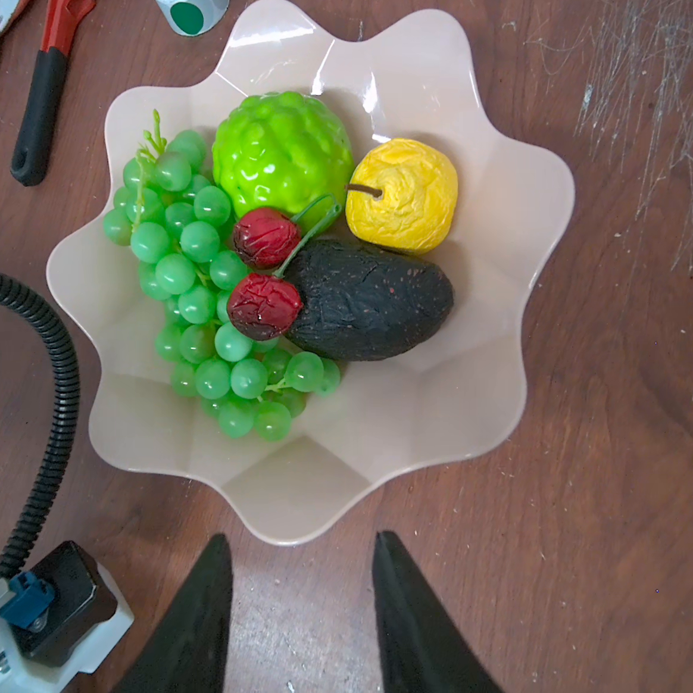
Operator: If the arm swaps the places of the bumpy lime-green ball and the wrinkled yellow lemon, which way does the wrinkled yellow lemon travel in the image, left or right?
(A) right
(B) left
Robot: (B) left
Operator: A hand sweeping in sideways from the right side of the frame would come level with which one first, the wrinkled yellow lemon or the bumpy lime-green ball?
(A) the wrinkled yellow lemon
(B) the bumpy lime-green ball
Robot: (A) the wrinkled yellow lemon
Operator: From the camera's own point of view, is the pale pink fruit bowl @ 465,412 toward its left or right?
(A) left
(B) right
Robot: (B) right
